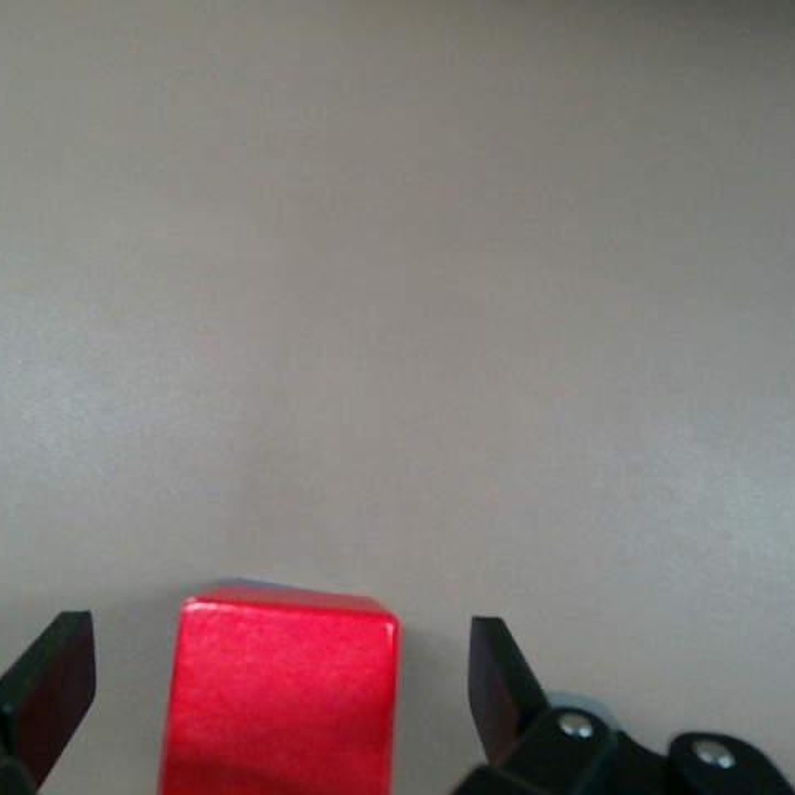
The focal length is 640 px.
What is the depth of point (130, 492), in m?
0.24
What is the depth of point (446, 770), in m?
0.22
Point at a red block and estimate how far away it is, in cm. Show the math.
Pixel: (284, 674)
Edge pixels: (171, 687), (392, 701)
Size in pixels = sqrt((392 - 171)^2 + (701 - 687)^2) = 221 px
Physical size: about 5.8 cm
Depth = focal length * physical size / size in pixels = 640 * 5.8 / 221 = 16.8 cm
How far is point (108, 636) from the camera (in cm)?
23.2
